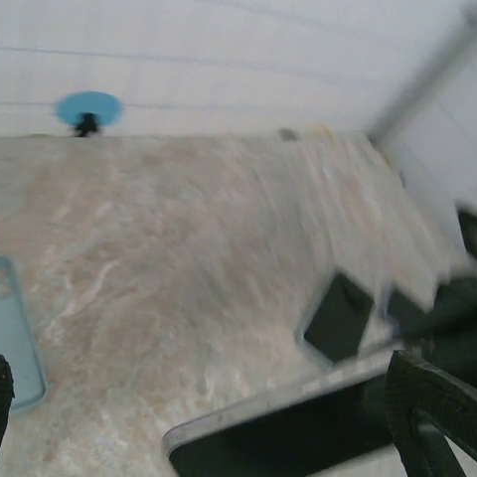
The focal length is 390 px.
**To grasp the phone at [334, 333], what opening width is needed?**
6.8 cm

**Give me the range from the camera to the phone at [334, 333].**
47.0 cm

